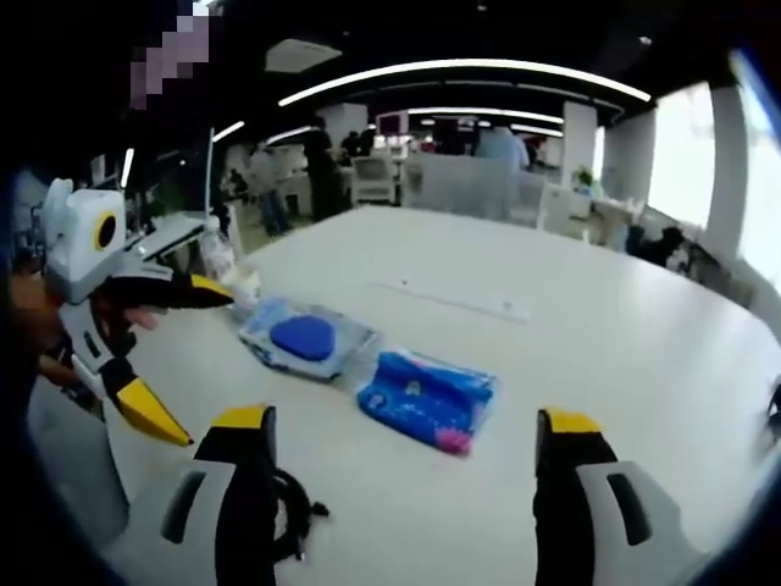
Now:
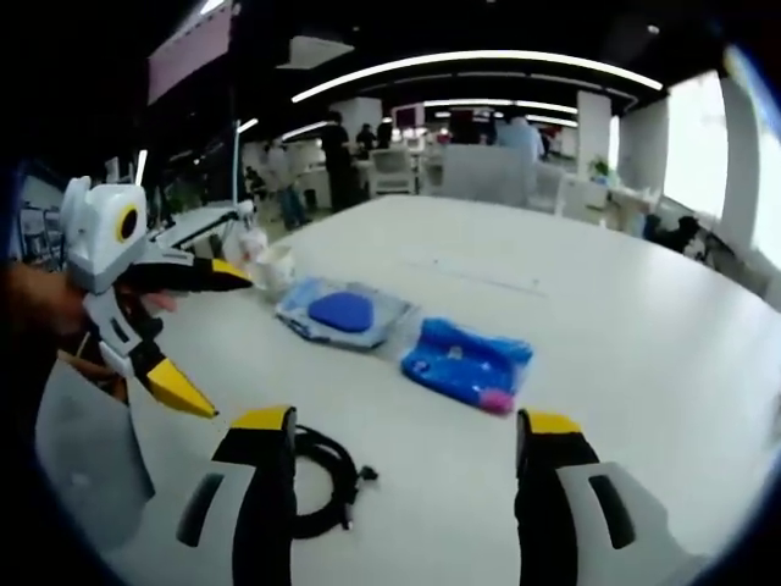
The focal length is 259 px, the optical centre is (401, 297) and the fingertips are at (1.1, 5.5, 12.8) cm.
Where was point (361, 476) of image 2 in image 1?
[313, 512]
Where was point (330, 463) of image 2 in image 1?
[285, 495]
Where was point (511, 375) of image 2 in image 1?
[471, 414]
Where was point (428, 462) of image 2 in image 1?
[380, 500]
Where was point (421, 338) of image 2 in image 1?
[378, 372]
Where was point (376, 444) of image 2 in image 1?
[330, 480]
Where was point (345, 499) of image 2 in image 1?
[298, 531]
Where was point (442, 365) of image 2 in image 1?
[399, 401]
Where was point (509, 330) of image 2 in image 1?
[475, 360]
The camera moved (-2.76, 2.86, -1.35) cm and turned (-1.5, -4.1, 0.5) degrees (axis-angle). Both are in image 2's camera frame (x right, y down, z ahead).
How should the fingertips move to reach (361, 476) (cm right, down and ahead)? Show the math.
Same point in image 1: (313, 512)
Lens distortion: too large to triangulate
Depth: about 17.3 cm
Right of the camera: about -3.2 cm
Down from the camera: about 14.7 cm
From the fingertips = (right, down, depth) - fingertips = (-3.2, 14.7, 17.3) - (1.1, 5.5, 12.8) = (-4.3, 9.2, 4.5) cm
Between the fingers? no
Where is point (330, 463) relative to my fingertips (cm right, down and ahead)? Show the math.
Same point in image 1: (285, 495)
Lens distortion: too large to triangulate
Depth: about 18.9 cm
Right of the camera: about -6.3 cm
Down from the camera: about 14.7 cm
From the fingertips = (right, down, depth) - fingertips = (-6.3, 14.7, 18.9) - (1.1, 5.5, 12.8) = (-7.4, 9.2, 6.1) cm
Between the fingers? no
